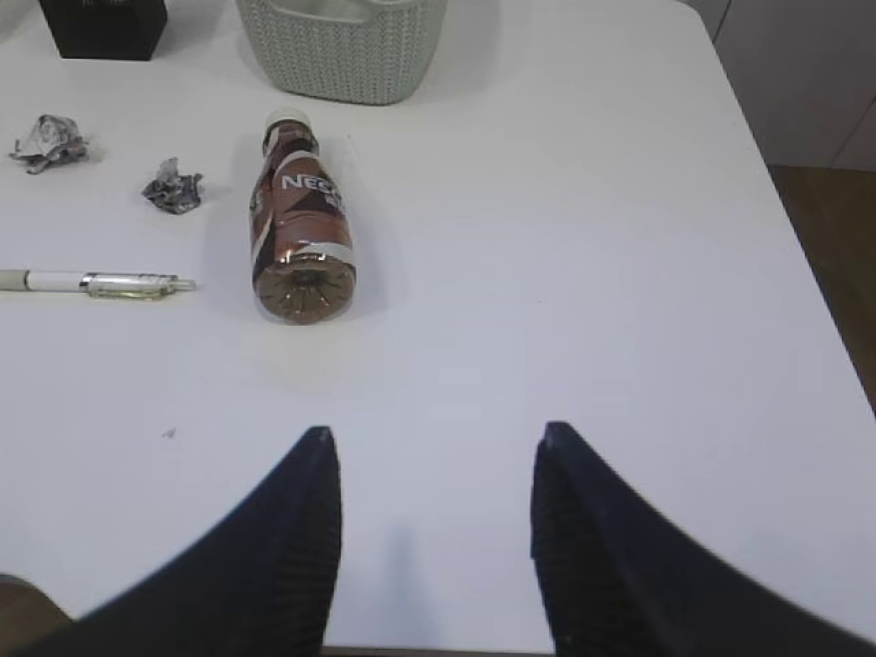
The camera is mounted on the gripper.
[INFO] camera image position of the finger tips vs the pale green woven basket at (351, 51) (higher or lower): lower
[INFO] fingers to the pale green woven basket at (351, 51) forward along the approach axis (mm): 423
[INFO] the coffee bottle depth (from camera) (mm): 363
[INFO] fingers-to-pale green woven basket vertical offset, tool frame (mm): 37 up
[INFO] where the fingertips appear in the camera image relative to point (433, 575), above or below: above
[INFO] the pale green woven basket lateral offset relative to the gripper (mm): 52 left
